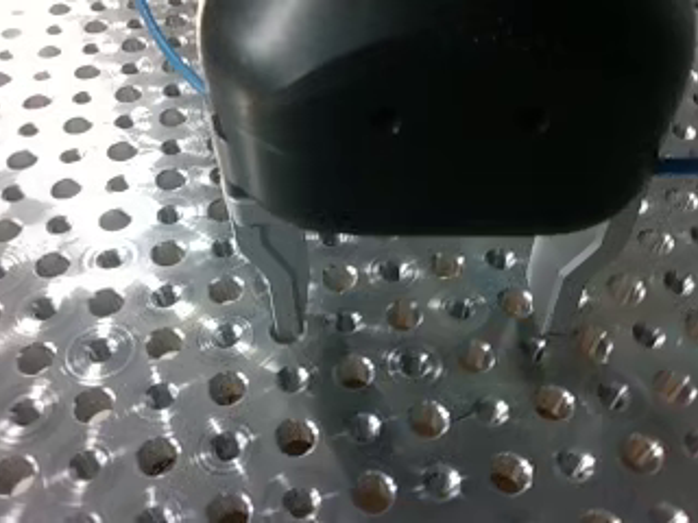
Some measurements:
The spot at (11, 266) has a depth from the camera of 6.8 inches.
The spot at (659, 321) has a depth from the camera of 6.2 inches.
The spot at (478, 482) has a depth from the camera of 5.2 inches.
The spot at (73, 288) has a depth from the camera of 6.6 inches.
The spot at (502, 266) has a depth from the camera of 6.7 inches.
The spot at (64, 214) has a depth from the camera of 7.3 inches.
